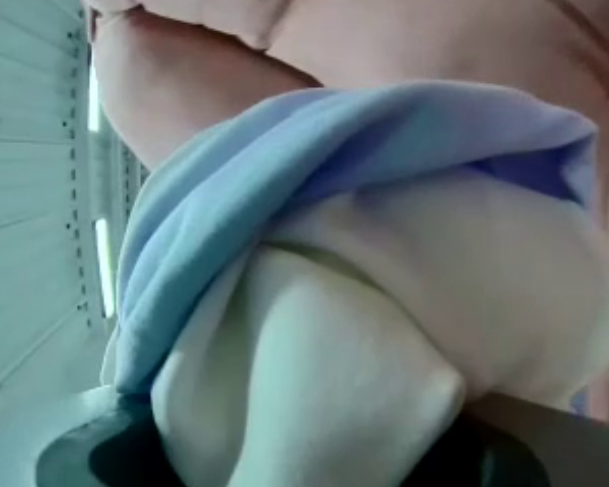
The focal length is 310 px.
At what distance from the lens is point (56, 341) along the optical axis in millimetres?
2749

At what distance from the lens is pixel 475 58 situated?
124 mm

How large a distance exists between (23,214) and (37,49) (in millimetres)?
1612

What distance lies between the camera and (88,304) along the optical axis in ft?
11.441

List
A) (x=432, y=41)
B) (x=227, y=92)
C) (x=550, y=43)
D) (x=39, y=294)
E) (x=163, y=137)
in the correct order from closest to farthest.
1. (x=550, y=43)
2. (x=432, y=41)
3. (x=227, y=92)
4. (x=163, y=137)
5. (x=39, y=294)

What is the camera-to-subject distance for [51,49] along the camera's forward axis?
7.367ft

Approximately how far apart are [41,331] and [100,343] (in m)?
1.005

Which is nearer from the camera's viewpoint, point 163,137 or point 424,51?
point 424,51

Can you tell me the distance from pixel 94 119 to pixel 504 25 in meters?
3.802

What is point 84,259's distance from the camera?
336.0 centimetres

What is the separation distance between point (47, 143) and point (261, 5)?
11.867 feet

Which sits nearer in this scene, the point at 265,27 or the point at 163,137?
the point at 265,27

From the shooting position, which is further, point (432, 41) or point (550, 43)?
point (432, 41)

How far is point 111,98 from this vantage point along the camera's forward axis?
0.242 m

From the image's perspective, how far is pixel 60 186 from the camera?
279.3cm

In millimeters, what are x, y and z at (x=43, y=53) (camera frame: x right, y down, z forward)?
(-2577, -1851, 2145)

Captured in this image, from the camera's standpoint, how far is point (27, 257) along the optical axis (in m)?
2.313

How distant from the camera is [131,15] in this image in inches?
7.87

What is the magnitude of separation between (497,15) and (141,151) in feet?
0.963

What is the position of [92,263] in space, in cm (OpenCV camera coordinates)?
(-264.6, 28.3, 338.8)

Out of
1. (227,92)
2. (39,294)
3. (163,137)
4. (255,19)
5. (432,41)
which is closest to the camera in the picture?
(432,41)

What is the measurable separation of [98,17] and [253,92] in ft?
0.636

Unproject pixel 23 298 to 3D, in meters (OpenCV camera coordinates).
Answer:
(-2.621, 0.555, 2.252)
